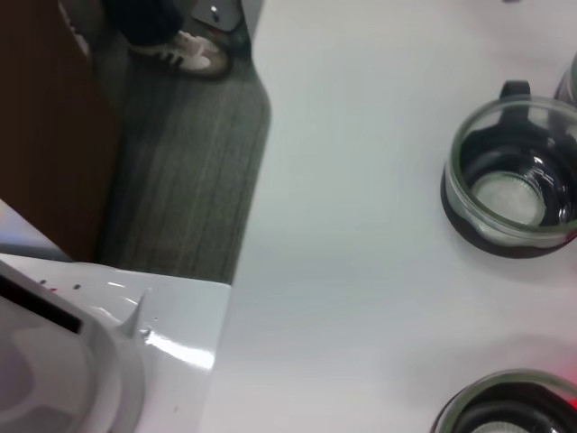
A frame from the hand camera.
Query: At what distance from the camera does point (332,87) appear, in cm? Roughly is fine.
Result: 35
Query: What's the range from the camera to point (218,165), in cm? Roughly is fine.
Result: 101
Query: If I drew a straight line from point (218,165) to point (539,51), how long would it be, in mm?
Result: 727
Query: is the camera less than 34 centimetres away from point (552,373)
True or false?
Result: True
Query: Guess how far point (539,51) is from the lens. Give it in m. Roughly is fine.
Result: 0.35
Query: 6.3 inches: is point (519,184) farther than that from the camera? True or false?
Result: True
